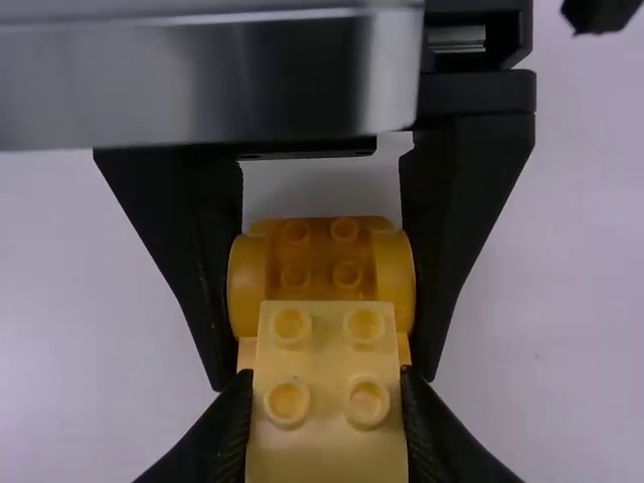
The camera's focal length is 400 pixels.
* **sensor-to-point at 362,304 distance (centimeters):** 9.6
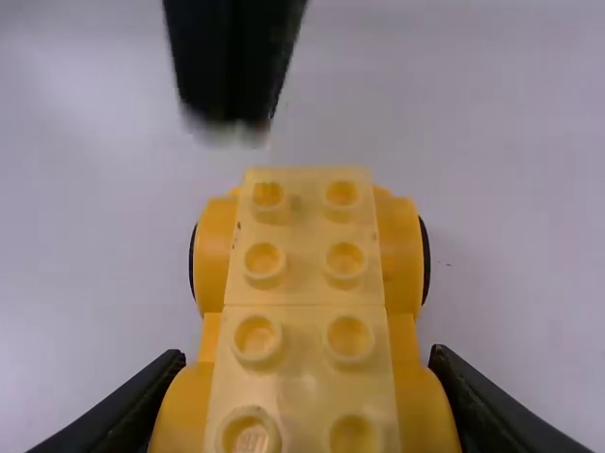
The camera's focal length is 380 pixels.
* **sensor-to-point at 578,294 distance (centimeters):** 11.1
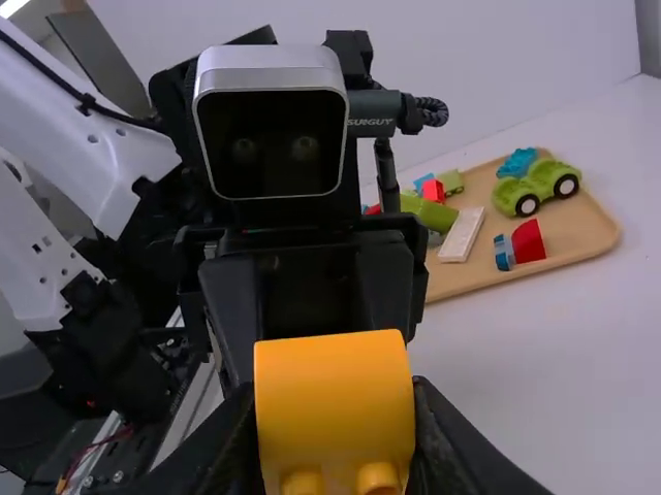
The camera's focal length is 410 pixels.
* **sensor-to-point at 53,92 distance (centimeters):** 23.2
